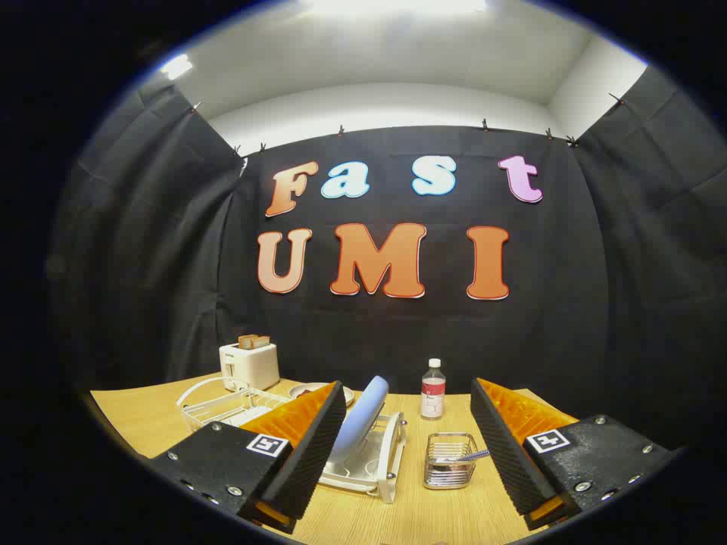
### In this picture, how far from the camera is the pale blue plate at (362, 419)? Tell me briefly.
26.2 cm.

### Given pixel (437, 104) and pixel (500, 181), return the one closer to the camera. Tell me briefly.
I'd say pixel (500, 181).

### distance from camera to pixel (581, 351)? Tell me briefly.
Close to 59.6 cm.

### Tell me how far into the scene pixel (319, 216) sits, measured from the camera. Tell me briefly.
Roughly 100.4 cm from the viewpoint.

